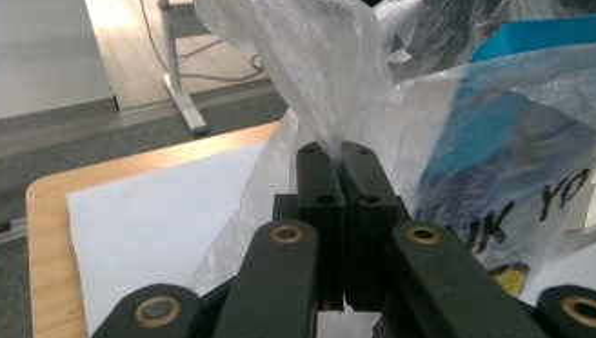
Which one's nearer, the spot at [213, 57] or the spot at [99, 119]?
[a] the spot at [99, 119]
[b] the spot at [213, 57]
[a] the spot at [99, 119]
Depth order question: does the spot at [206, 246] come after the spot at [235, 99] going away from the camera?
[a] Yes
[b] No
[b] No
How far is the spot at [99, 119] away from the spot at [278, 246]?
[a] 255.3 cm
[b] 179.3 cm
[b] 179.3 cm
The spot at [378, 249] is how far from the camera?
[a] 5.5 cm
[b] 3.7 cm
[c] 8.4 cm
[d] 12.6 cm
[c] 8.4 cm
I want the one farther from the camera, the spot at [278, 246] or the spot at [28, 333].
[a] the spot at [28, 333]
[b] the spot at [278, 246]
[a] the spot at [28, 333]
